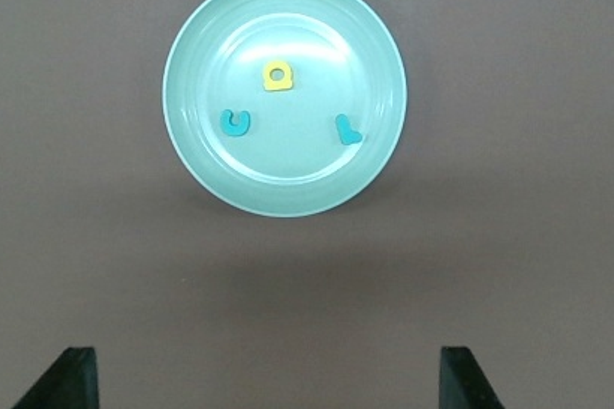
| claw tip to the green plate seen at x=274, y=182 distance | 32.8 cm |
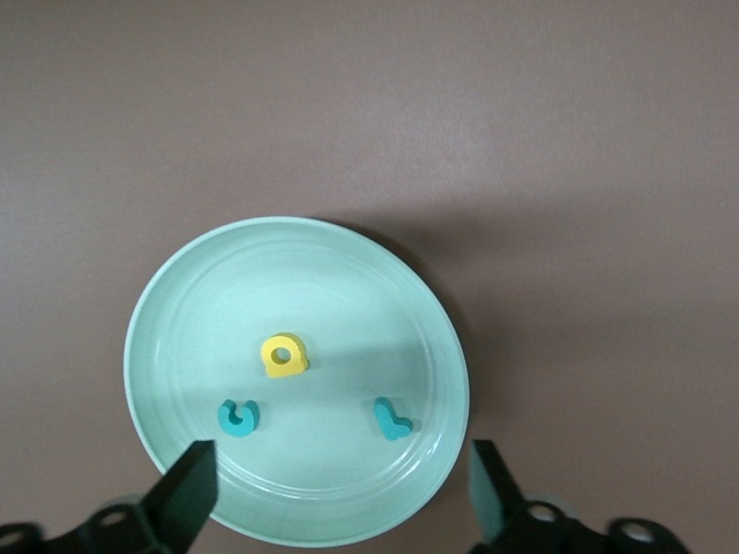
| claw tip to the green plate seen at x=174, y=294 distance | 14.9 cm |
